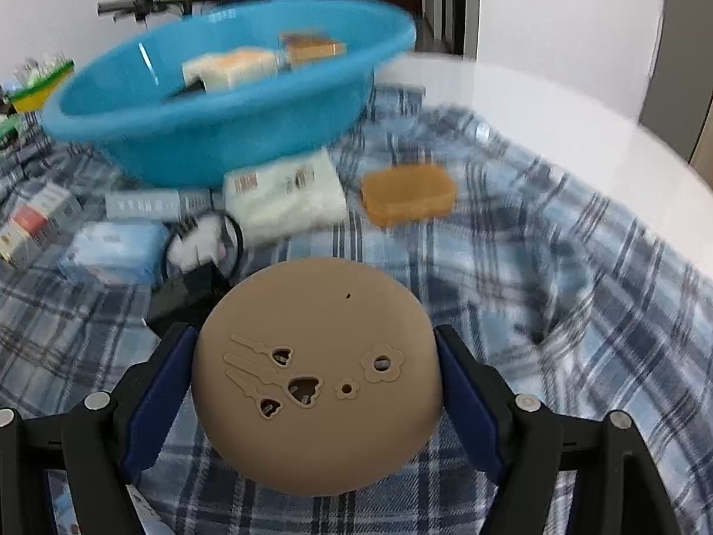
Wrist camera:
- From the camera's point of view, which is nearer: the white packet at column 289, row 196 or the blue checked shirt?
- The blue checked shirt.
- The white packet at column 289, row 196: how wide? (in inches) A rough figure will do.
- 3 in.
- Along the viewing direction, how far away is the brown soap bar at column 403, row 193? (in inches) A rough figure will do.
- 9 in.
